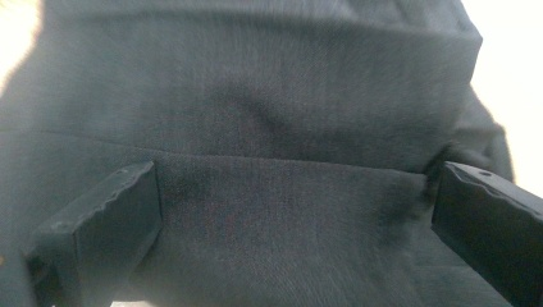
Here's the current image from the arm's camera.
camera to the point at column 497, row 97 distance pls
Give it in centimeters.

That's 16.9 centimeters.

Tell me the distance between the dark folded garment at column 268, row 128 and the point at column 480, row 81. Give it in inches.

My estimate is 5.9 inches.

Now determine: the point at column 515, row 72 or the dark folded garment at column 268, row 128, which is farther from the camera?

That's the point at column 515, row 72.

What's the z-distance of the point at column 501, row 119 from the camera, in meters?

I'd estimate 0.162 meters.

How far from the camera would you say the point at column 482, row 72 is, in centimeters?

Roughly 17.7 centimeters.

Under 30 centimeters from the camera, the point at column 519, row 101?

Yes

